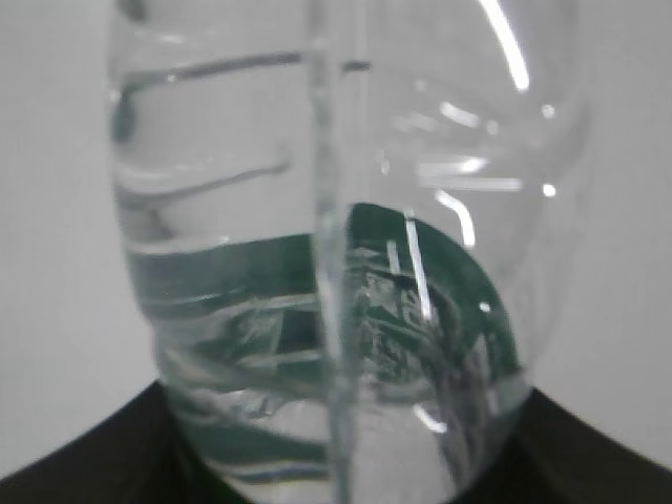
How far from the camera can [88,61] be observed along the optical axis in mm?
317

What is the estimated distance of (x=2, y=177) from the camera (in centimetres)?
24.4

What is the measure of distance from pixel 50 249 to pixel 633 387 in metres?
0.319

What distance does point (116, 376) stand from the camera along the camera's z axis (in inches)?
13.49

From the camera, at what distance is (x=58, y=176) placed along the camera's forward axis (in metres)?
0.286

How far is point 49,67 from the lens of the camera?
27.9 cm

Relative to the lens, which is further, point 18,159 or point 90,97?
point 90,97

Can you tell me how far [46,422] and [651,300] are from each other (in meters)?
0.324

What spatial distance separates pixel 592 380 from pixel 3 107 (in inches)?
12.92

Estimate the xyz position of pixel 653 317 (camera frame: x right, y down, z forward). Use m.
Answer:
(0.165, 0.044, 0.272)

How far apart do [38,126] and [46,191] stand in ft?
0.111

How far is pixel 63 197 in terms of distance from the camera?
0.955ft

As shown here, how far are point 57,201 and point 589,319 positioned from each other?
299 mm

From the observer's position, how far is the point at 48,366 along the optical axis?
27.6 cm

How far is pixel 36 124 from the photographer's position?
0.268 m

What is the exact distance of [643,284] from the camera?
27.5 centimetres

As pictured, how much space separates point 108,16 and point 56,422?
25.1 centimetres

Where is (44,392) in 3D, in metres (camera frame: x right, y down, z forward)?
(-0.153, 0.083, 0.271)

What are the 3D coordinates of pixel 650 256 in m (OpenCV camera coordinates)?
(0.165, 0.012, 0.274)

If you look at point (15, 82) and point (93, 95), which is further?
point (93, 95)
